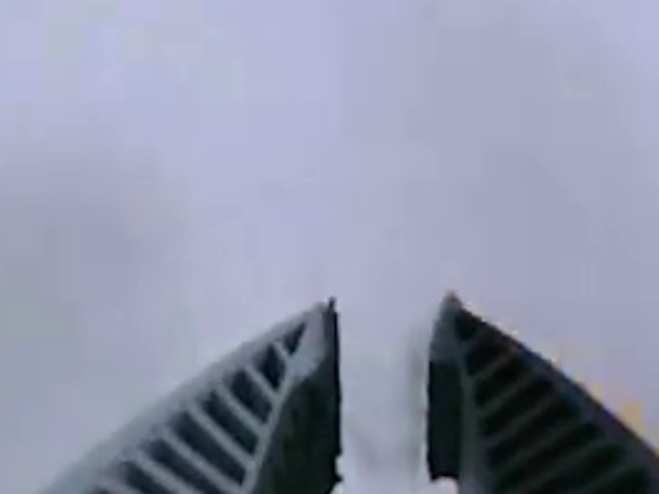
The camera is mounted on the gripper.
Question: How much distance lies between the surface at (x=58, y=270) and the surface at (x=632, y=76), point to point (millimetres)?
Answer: approx 106 millimetres

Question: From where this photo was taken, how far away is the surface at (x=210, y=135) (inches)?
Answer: Roughly 7.7 inches.

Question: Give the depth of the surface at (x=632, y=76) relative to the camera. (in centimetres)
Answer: 20.0 centimetres or so.

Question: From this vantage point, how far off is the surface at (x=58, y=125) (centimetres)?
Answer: It's roughly 19.7 centimetres from the lens.

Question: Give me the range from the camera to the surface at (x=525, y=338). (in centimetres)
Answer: 19.1 centimetres.

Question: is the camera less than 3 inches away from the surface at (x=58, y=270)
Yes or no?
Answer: No

